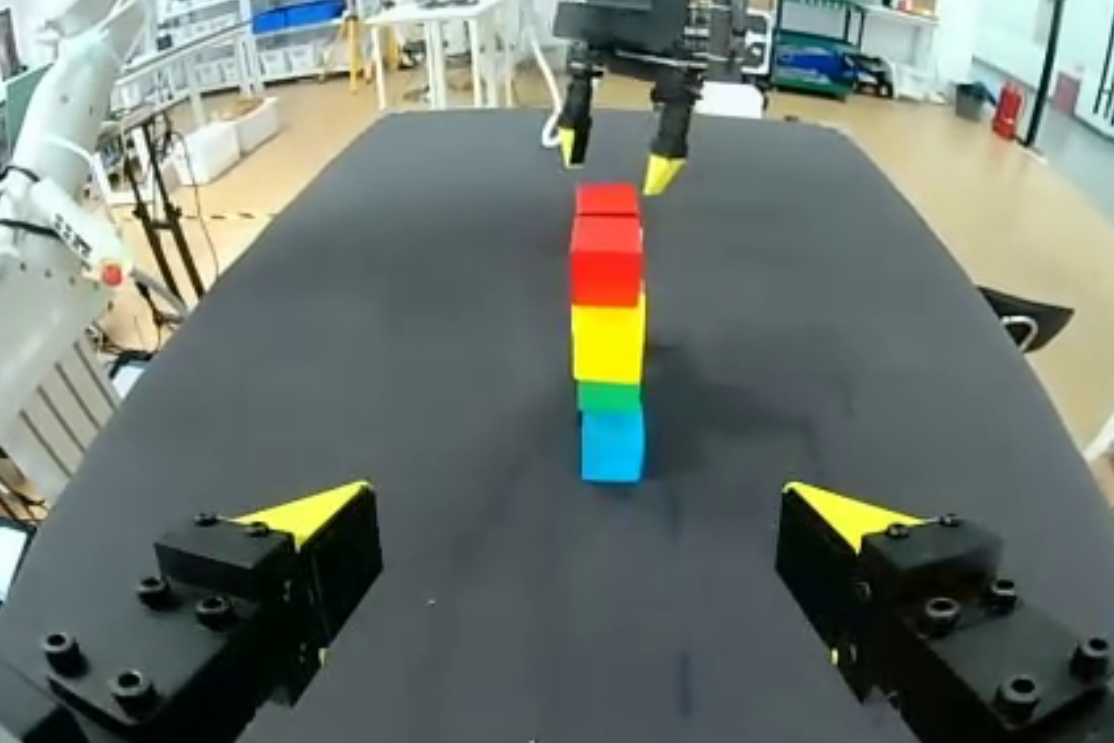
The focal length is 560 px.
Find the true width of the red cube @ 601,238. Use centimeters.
3.0 cm
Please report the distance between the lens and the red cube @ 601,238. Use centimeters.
23.8 cm
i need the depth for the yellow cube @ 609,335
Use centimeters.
24.2 cm
